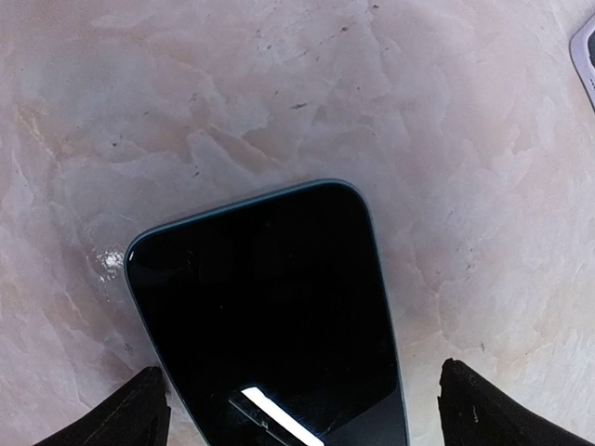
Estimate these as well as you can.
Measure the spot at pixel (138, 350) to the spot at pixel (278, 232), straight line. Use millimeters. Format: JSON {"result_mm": 60}
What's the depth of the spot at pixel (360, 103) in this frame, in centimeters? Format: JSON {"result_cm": 9.6}
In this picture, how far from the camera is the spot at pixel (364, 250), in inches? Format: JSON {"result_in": 3.8}
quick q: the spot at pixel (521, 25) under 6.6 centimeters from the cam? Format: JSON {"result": false}
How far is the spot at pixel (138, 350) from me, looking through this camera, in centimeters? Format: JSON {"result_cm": 9.3}
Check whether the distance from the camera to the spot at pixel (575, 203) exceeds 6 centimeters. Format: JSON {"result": true}
